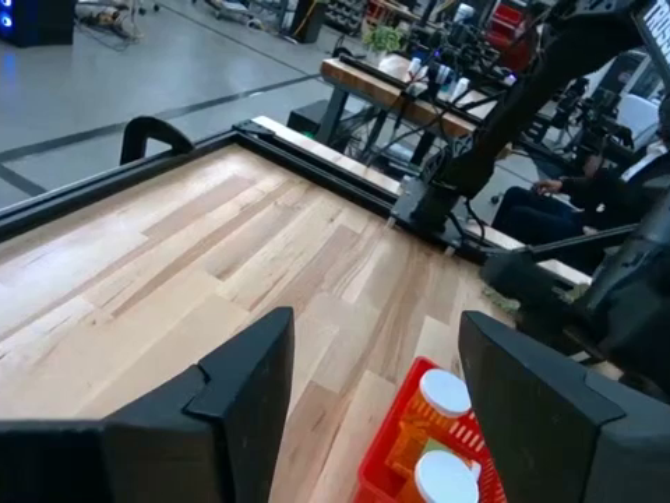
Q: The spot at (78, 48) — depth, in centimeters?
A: Around 335.5cm.
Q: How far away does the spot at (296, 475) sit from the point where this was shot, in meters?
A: Depth: 0.346m.
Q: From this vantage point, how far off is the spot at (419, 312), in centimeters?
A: The spot at (419, 312) sits about 57.7cm away.
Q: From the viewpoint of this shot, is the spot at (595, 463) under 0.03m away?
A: No
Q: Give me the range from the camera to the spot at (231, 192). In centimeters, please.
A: It's 65.7cm away.
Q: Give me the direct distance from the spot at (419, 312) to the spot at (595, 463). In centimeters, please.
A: Around 52.5cm.
